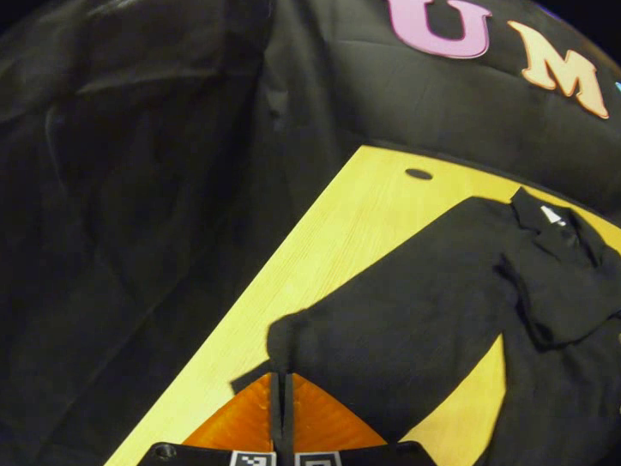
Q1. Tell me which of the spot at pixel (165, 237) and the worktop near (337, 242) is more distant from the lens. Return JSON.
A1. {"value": "spot at pixel (165, 237)"}

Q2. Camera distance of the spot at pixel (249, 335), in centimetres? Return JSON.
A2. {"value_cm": 19.5}

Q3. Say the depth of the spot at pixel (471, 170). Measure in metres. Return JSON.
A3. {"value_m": 0.528}

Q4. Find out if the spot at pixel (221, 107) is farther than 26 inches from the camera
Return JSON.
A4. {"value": false}

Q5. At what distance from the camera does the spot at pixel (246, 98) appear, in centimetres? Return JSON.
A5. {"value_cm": 60.1}

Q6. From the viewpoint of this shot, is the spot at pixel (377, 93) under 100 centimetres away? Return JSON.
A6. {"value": true}

